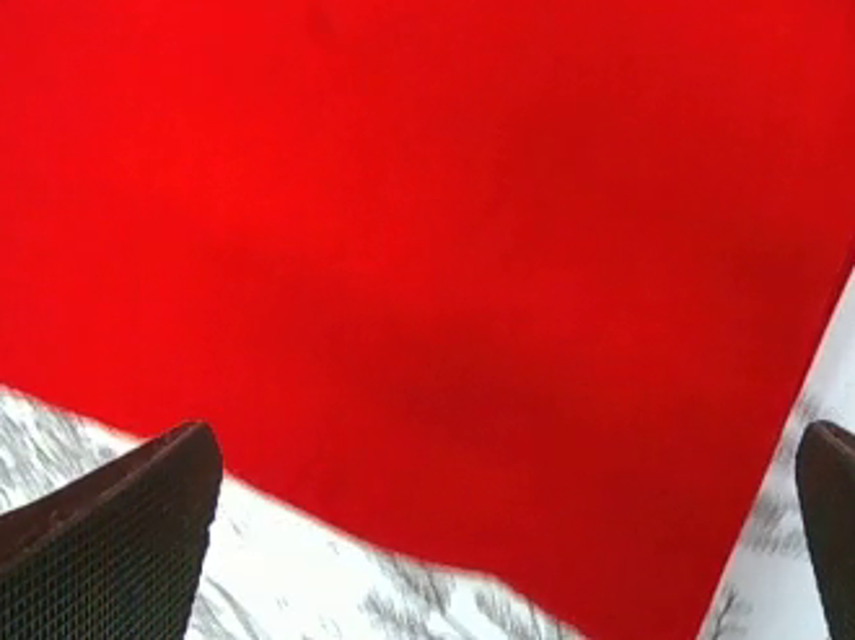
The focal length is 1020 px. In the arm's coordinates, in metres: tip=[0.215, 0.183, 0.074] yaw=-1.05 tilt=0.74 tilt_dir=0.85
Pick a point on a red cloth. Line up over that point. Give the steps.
Red cloth: at (395, 81)
Going straight down, the gripper lands at: (595, 354)
Offset right in the picture ≈ -0.042 m
Offset up in the picture ≈ 0.055 m
Picture right, in the arm's axes = (cos(yaw), sin(yaw)) = (cos(-1.05), sin(-1.05)) = (0.498, -0.867)
Picture up, in the arm's axes = (-sin(yaw), cos(yaw)) = (0.867, 0.498)
Move = offset right * picture right + offset up * picture up = -0.042 * (0.498, -0.867) + 0.055 * (0.867, 0.498) = (0.027, 0.064) m
Target = tip + move = (0.215, 0.183) + (0.027, 0.064) = (0.242, 0.247) m
Distance to move = sqrt(0.027^2 + 0.064^2) = 0.069 m
Already lined up (within 0.02 m)? 0.069 >= 0.02, so no
